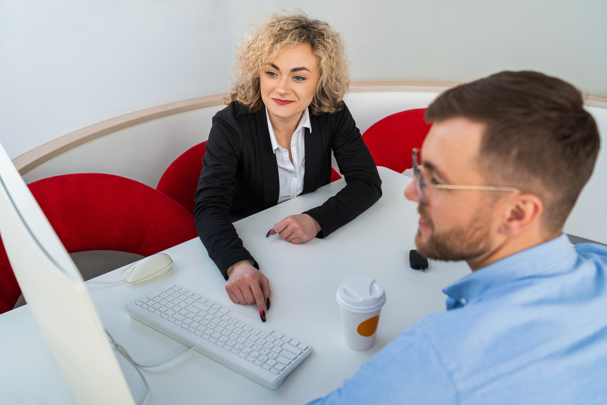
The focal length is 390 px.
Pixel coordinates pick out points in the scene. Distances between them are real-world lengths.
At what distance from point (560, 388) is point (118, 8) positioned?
2057mm

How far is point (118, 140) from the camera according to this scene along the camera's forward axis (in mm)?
1746

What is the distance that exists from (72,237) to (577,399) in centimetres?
145

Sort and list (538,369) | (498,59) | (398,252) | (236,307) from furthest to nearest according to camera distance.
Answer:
(498,59) → (398,252) → (236,307) → (538,369)

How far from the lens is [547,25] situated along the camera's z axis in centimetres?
230

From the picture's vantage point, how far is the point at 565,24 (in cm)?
226

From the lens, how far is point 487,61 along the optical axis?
98.8 inches

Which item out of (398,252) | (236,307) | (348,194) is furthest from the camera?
(348,194)

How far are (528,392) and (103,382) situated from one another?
0.52 metres

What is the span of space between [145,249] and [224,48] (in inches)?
54.1

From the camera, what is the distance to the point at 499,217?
2.03ft

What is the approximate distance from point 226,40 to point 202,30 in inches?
6.9

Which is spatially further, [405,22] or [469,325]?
[405,22]

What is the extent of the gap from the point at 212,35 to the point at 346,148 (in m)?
1.19

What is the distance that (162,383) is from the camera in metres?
0.74

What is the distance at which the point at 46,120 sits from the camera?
164 cm

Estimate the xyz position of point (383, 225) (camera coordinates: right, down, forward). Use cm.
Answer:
(26, 8, 126)

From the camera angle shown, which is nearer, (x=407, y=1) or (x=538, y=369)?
(x=538, y=369)

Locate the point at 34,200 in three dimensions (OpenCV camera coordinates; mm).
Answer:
(-331, -3, 481)

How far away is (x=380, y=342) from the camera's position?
32.2 inches

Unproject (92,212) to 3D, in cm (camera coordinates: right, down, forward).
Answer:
(-76, 4, 141)

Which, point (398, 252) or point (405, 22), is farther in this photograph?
point (405, 22)

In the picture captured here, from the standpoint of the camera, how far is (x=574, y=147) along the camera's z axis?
579 mm
